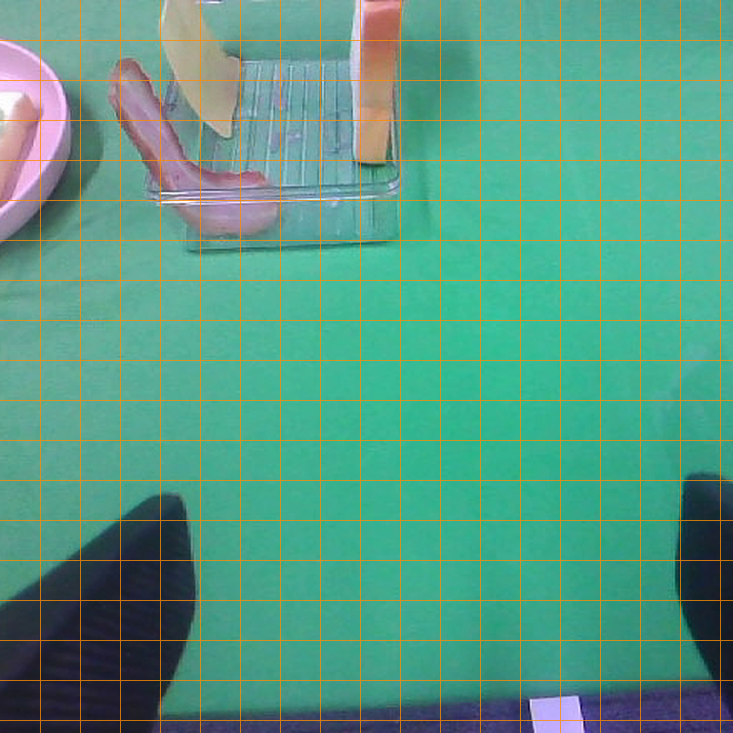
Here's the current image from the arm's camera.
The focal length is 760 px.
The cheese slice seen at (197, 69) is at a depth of 46.9 cm.
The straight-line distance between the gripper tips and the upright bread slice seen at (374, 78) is 34.5 cm.
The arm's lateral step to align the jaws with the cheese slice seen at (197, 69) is 12.9 cm to the left.
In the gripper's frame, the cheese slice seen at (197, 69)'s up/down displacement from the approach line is 5.8 cm up.
